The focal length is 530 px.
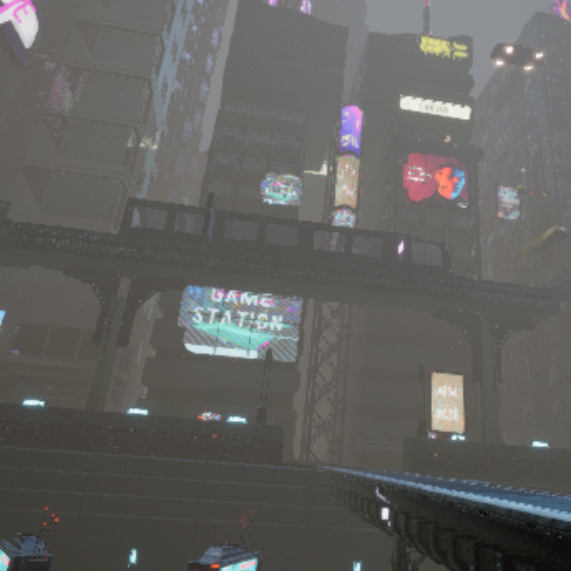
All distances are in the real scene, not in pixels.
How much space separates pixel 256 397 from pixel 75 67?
38.7 metres

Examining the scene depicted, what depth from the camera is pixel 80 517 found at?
101 feet

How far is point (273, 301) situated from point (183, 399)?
1015cm

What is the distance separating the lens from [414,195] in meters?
47.2

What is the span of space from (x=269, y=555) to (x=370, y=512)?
1143cm

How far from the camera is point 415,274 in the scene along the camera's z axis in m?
36.2

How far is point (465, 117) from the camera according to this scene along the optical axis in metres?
51.7

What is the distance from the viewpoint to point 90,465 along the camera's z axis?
31.7m

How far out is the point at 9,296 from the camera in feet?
169

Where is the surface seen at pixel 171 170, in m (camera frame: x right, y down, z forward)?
(-16.45, -17.55, 79.57)

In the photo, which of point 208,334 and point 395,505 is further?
point 208,334

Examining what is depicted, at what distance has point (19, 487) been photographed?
102 ft

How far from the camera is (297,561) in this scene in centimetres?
3082

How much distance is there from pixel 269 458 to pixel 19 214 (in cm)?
3365

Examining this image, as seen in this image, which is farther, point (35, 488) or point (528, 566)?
point (35, 488)

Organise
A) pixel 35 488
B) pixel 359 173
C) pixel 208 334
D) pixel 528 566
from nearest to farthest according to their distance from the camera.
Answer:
1. pixel 528 566
2. pixel 35 488
3. pixel 208 334
4. pixel 359 173

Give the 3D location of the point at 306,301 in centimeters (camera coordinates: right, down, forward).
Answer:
(199, 106, 4559)

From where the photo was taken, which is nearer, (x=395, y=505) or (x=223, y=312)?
(x=395, y=505)

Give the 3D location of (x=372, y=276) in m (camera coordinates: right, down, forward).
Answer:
(6.07, -0.79, 35.88)

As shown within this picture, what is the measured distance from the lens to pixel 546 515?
742 cm

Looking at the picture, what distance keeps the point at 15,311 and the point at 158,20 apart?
34273 millimetres

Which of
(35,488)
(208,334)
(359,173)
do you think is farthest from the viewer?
(359,173)

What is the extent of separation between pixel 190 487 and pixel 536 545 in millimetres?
24900
